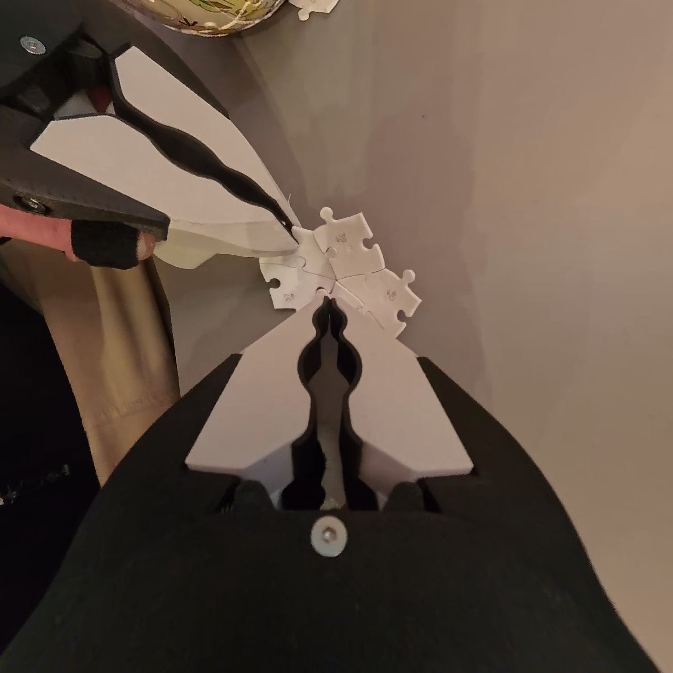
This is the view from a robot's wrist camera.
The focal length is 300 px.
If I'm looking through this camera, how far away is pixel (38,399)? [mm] That's 187 millimetres.
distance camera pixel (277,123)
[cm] The camera is 16.5 centimetres from pixel (277,123).
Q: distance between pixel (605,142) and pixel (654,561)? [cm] That's roughly 16.7 centimetres.
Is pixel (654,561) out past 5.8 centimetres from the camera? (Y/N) Y.
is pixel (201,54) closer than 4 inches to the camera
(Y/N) N.
